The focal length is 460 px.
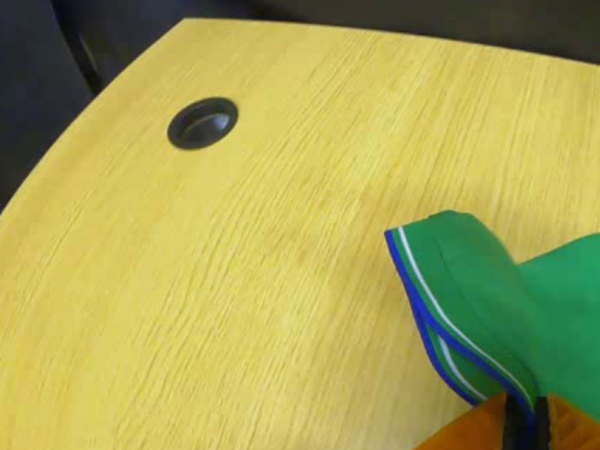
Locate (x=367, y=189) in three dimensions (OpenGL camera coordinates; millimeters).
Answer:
(43, 25, -285)

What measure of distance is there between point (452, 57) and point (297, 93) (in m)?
0.13

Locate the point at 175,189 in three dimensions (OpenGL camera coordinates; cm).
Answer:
(-10.0, 2.8, -34.4)

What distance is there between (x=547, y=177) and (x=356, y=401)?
188mm

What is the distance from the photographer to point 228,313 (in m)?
0.27

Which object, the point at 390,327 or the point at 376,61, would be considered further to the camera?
the point at 376,61

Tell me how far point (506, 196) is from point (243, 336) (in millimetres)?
182

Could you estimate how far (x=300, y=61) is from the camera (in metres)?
0.38

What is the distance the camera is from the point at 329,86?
35.4 centimetres

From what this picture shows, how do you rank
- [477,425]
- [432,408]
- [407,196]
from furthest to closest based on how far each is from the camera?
[407,196], [432,408], [477,425]

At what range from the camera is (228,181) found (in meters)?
0.33

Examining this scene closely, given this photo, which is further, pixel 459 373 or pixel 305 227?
pixel 305 227

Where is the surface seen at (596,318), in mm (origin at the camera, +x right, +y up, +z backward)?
(142, -56, -184)

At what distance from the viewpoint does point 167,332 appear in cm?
27.5

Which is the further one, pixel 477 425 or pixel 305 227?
pixel 305 227

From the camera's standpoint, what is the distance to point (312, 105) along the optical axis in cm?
34.8

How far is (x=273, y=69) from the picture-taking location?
38.7 centimetres

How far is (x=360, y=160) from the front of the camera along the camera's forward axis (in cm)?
30.1

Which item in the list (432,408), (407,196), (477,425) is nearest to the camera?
(477,425)

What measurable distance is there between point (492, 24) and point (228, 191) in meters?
0.24

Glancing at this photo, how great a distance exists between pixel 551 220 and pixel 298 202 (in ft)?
0.52

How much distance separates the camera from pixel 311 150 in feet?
1.05

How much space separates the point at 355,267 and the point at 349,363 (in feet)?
0.20
